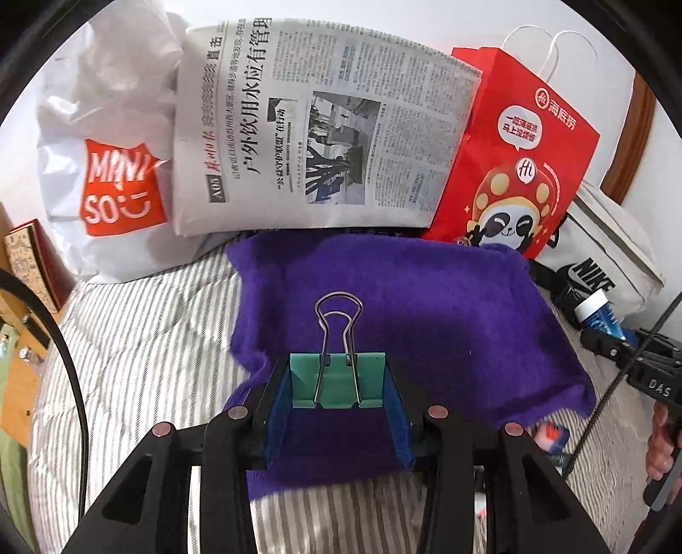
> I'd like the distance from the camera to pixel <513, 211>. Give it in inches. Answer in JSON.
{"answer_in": 10.4}
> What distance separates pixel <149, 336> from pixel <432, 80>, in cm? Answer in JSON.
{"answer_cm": 34.6}
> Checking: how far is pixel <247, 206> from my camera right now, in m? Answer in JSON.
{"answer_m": 0.164}
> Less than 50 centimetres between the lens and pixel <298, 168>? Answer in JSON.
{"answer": true}
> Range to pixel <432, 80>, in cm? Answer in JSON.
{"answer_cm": 16.6}
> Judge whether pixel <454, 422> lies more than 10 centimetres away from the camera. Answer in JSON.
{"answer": false}
